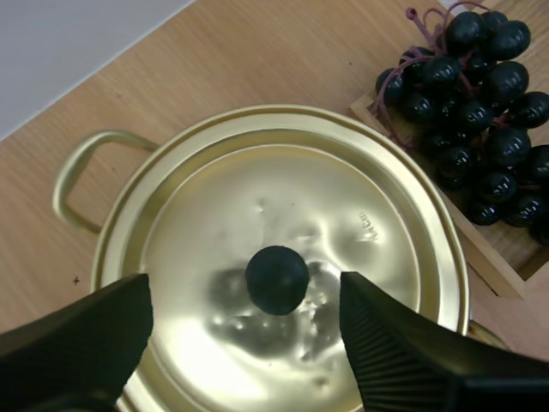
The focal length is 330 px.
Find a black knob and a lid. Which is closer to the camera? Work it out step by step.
Black knob: at (276, 279), depth: about 12.4 cm
Lid: at (300, 197), depth: about 16.0 cm
Compare the depths: 12.4 < 16.0
Answer: black knob
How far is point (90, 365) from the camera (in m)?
0.080
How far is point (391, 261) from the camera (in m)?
0.155
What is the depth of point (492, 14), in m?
0.196
